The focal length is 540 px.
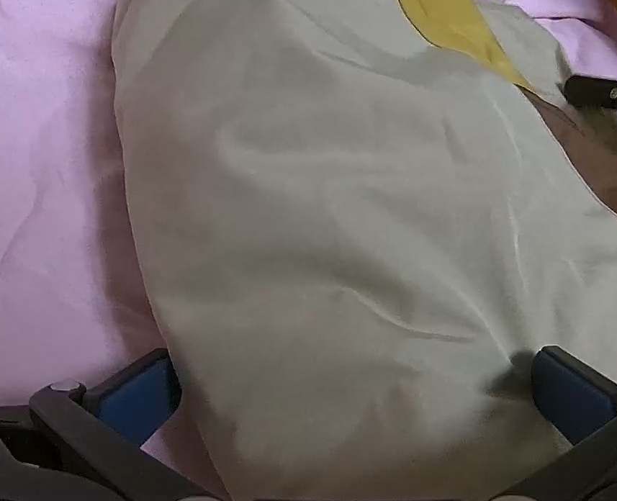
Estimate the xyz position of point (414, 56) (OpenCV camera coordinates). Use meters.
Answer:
(0.039, -0.073, 0.192)

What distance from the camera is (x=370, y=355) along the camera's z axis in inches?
5.08

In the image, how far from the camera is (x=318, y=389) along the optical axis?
12.7 cm

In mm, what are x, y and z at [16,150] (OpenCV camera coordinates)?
(-119, -39, 192)

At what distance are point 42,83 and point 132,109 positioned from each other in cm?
7.0

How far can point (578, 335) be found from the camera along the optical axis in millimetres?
145

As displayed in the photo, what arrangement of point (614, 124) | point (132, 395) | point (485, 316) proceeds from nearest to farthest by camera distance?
point (132, 395)
point (485, 316)
point (614, 124)

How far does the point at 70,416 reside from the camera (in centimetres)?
8.5

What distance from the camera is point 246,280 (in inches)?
5.68

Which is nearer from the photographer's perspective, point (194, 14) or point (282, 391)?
point (282, 391)

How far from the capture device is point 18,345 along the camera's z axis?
13.7 centimetres

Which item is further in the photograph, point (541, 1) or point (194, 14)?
point (541, 1)

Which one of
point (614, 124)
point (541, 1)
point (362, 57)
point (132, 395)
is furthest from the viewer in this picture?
point (541, 1)

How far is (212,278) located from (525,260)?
0.09 metres

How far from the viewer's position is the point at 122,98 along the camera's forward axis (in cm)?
18.5

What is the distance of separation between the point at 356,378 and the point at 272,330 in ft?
0.08

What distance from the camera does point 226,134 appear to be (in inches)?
6.23

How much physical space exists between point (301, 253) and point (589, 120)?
19.9cm

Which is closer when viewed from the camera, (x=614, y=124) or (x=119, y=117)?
(x=119, y=117)

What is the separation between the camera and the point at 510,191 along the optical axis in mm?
162

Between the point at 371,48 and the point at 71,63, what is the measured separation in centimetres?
13.9

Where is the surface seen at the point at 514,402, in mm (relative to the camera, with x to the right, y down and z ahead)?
(51, 39, 126)

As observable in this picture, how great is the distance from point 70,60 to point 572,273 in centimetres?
22.7
